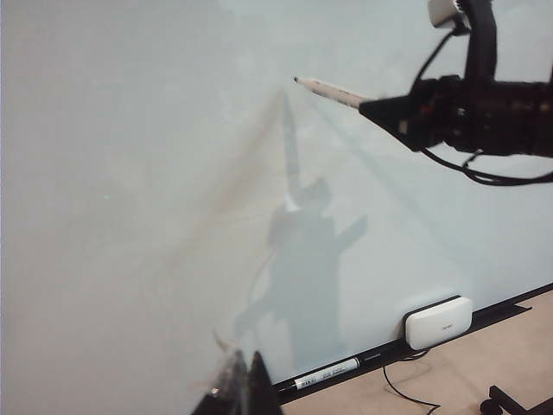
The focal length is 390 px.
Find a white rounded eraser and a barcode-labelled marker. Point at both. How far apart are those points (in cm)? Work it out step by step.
White rounded eraser: pixel (440, 322), depth ≈ 64.5 cm
Barcode-labelled marker: pixel (327, 374), depth ≈ 60.4 cm
Difference in the image plane ≈ 20.0 cm
Depth difference = 64.5 − 60.4 = 4.1 cm
Total distance = √(difference in the image plane² + depth difference²) = √(20.0² + 4.1²) = 20.4 cm
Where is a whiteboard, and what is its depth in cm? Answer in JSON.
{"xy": [130, 173], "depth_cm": 43.4}
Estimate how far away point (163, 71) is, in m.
0.417
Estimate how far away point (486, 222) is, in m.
0.660
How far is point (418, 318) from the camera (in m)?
0.635
